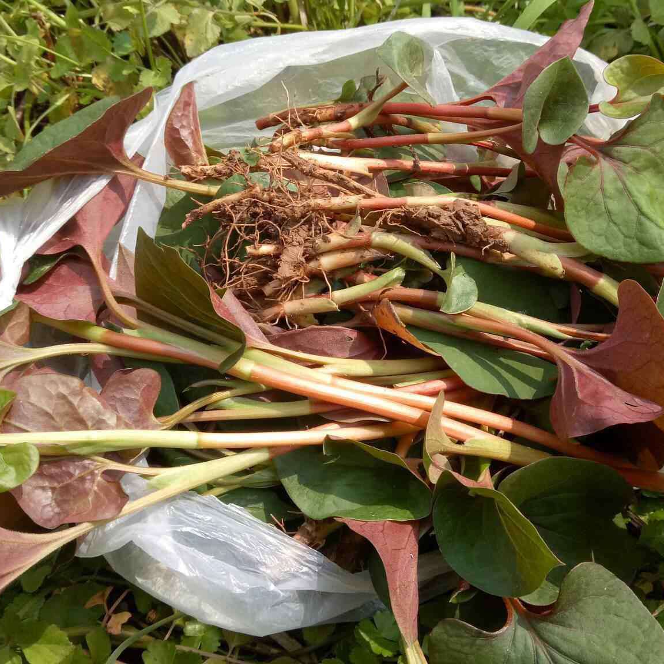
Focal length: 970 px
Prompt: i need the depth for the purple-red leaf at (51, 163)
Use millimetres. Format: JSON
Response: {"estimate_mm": 352}

